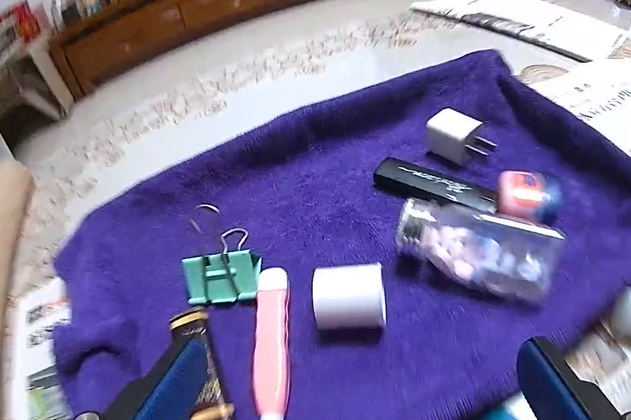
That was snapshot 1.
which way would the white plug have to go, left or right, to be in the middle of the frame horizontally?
left
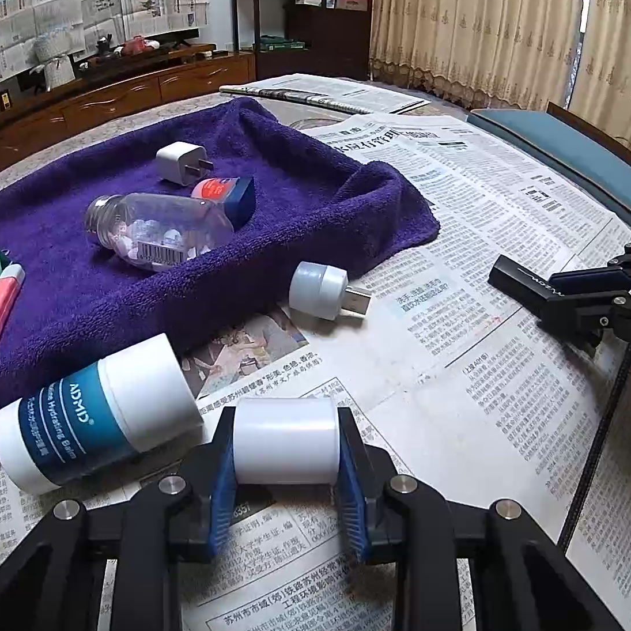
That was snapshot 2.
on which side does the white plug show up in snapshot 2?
left
